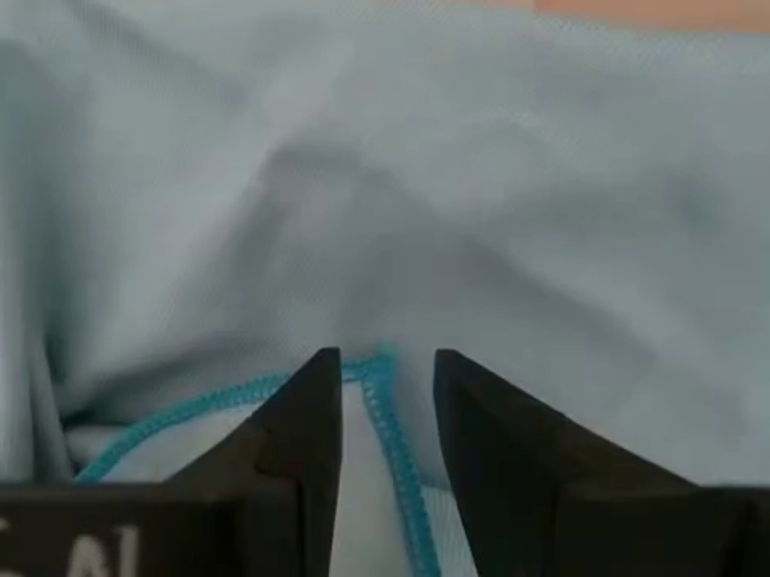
(1) How deep is the turquoise-stitched hem at (380, 398) relative to the fingertips, in the gripper's pointing direction, in centimeters?
Solution: 2.0 centimetres
(2) Relative to the gripper's current aim, how far over and up or down is the turquoise-stitched hem at (380, 398), in centimeters?
Solution: right: 0.3 centimetres, down: 1.7 centimetres
